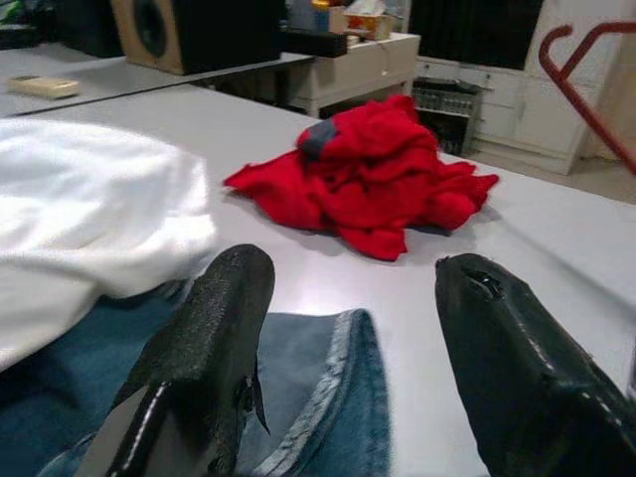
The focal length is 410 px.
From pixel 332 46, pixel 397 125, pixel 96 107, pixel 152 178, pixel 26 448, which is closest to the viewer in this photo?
pixel 26 448

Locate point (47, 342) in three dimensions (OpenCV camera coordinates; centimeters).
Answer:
(-10.8, 4.1, 16.0)

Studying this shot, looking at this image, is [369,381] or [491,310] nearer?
[491,310]

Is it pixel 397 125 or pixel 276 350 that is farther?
pixel 397 125

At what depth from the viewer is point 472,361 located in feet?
0.255

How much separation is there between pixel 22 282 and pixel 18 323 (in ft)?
0.052

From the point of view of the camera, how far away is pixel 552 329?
2.55 inches

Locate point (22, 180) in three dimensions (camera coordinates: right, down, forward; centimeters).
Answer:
(-13.3, -2.6, 18.0)

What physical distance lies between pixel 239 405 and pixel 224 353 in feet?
0.052

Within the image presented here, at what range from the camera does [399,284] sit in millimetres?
275

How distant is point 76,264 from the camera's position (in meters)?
0.169

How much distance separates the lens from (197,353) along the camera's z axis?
0.061 meters

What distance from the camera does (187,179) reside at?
0.789ft

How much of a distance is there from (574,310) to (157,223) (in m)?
0.263

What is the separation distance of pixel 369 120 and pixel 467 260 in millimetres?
256

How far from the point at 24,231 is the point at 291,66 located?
0.876 metres

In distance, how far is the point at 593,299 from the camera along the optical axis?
27.2 cm

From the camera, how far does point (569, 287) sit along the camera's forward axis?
282 mm

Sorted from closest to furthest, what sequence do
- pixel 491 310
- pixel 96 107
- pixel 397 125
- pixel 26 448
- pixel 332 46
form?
1. pixel 491 310
2. pixel 26 448
3. pixel 397 125
4. pixel 96 107
5. pixel 332 46

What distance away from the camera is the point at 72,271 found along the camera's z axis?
6.63 inches

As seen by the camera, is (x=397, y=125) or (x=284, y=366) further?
(x=397, y=125)

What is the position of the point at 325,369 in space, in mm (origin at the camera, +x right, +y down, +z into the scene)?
(3, 62, 193)

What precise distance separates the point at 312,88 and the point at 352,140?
78.8 centimetres
